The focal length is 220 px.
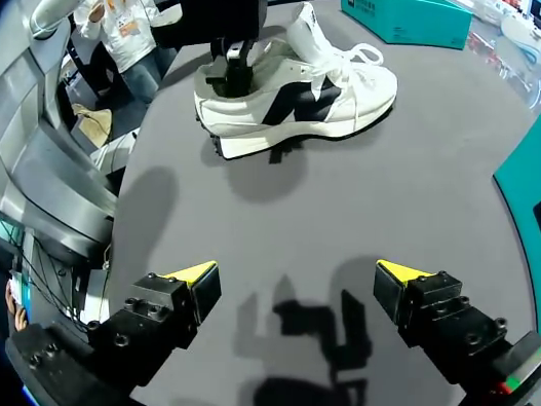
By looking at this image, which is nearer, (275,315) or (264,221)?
(275,315)

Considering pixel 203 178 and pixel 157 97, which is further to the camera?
pixel 157 97

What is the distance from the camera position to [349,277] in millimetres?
200

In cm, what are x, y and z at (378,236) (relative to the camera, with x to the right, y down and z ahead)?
(11.3, 3.8, 21.0)

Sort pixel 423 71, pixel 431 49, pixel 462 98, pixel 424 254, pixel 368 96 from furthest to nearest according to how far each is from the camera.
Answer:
pixel 431 49
pixel 423 71
pixel 462 98
pixel 368 96
pixel 424 254

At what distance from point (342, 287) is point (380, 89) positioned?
0.251 metres

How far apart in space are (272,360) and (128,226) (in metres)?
0.281

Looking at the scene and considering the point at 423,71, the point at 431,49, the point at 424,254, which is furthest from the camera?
the point at 431,49

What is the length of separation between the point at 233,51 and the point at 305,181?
16.7 cm

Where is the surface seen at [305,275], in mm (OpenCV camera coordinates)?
(34, 75, 212)

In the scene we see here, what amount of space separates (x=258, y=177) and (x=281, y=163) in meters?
0.035

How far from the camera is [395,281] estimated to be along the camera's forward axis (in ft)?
0.266

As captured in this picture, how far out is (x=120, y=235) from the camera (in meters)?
0.293

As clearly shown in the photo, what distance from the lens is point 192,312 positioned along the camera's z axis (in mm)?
77

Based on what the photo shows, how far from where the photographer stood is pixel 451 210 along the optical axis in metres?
0.195

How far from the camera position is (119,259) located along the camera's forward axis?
0.275m

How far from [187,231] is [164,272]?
0.209ft

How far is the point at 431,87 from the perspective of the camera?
284 mm

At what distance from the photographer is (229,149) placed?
11.33 inches

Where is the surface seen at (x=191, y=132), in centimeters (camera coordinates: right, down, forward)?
(-14.2, -12.2, 35.3)

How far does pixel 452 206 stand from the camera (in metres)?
0.197

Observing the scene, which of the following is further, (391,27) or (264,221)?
(391,27)

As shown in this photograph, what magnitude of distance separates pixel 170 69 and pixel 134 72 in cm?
52.1
